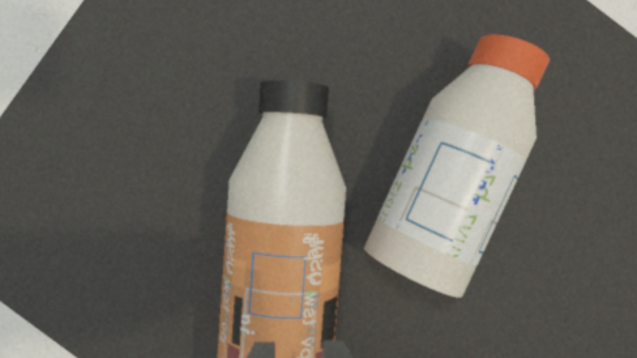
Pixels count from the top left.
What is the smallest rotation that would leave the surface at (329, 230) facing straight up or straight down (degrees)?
48
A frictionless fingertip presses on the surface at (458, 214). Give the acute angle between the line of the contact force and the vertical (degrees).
0
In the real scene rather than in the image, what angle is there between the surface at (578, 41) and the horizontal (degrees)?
0
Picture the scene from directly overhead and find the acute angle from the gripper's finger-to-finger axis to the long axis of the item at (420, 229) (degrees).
65
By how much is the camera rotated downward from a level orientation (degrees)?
85
